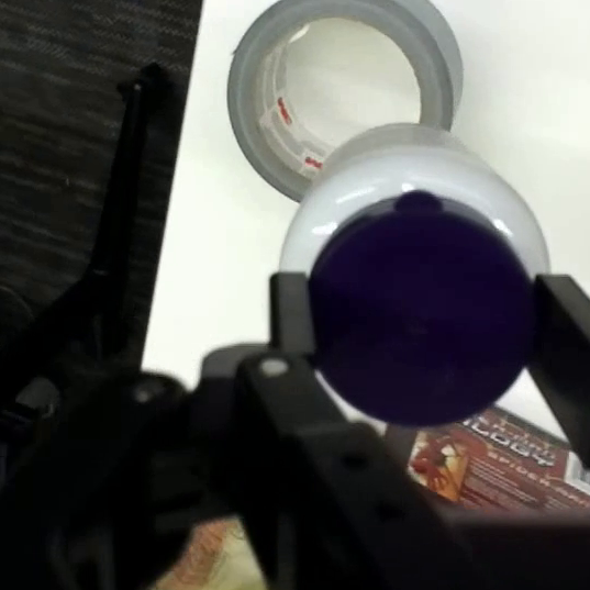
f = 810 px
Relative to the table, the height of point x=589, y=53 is 0.0 inches.
